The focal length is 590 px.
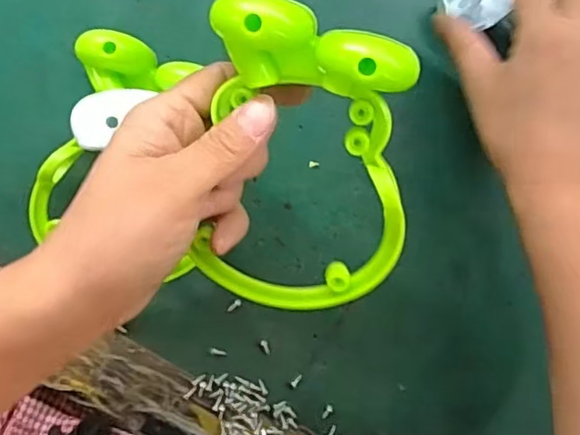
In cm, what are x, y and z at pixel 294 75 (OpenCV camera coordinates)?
(0.2, -5.6, 22.7)

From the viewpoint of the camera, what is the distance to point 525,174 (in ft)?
0.943

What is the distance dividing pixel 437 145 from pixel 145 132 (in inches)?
8.15

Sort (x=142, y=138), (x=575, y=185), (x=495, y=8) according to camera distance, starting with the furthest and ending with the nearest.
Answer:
(x=495, y=8) → (x=575, y=185) → (x=142, y=138)

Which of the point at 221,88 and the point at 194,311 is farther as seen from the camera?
the point at 194,311

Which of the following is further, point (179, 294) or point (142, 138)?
point (179, 294)

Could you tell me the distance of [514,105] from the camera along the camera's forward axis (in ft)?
0.939

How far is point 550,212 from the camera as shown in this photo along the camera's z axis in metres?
0.281

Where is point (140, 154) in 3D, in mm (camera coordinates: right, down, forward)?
(-56, -24, 219)

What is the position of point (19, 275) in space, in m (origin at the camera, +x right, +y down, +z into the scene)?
(-0.096, 0.020, 0.217)

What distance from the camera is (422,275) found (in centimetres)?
36.9

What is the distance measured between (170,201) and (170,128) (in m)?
0.033

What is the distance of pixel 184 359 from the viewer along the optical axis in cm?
35.7

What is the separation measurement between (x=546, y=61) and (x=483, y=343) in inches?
7.27

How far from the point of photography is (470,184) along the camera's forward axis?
1.214 feet

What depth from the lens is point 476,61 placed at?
30.2 centimetres

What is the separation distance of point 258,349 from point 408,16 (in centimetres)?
22.4

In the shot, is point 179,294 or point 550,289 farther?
point 179,294

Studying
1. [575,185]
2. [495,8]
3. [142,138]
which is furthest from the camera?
[495,8]

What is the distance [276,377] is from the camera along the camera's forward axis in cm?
36.4

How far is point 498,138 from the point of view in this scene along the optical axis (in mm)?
293

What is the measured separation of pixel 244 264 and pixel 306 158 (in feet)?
0.243

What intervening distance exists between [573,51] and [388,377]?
0.712ft
